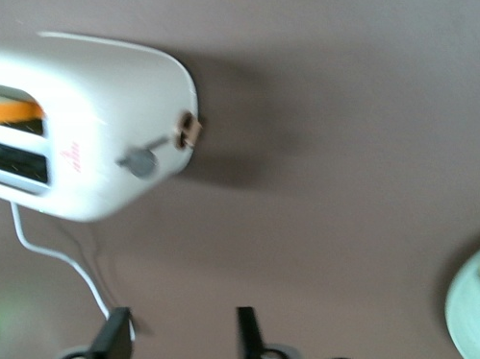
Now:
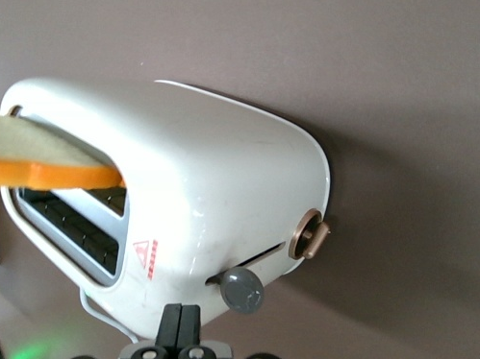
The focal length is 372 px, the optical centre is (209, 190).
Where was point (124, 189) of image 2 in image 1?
[39, 119]
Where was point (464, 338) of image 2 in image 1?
[299, 176]
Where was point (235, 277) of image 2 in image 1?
[137, 156]
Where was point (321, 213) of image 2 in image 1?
[193, 115]
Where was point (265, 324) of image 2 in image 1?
[176, 215]
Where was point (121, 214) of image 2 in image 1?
[43, 136]
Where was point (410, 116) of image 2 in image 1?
[238, 31]
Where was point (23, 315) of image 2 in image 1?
out of view
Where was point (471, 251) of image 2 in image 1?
[291, 117]
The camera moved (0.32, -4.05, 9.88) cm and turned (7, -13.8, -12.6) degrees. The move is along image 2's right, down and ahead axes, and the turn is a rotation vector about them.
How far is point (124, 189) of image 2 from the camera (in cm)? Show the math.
Same point in image 1: (39, 119)
Lens distortion: small
Corrected for the turn = (39, 119) rotated by (-7, 13.8, 12.6) degrees = (153, 146)
Parallax in y = 146 − 189 = -43 px
Pixels from centre = 146 − 190 = -44 px
Depth = (focal length × move down − pixels from centre × move ahead) / parallax = (372 × (-4.05) − (-44) × 9.88) / (-43) = (-1506.6 − (-434.72)) / (-43) = -1071.88 / (-43) = 24.9 cm
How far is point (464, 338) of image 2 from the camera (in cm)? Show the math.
Same point in image 1: (299, 176)
Lens distortion: small
Corrected for the turn = (299, 176) rotated by (-7, 13.8, 12.6) degrees = (398, 255)
Parallax in y = 255 − 338 = -83 px
Pixels from centre = 255 − 190 = 65 px
Depth = (focal length × move down − pixels from centre × move ahead) / parallax = (372 × (-4.05) − 65 × 9.88) / (-83) = (-1506.6 − 642.2) / (-83) = -2148.8 / (-83) = 25.9 cm
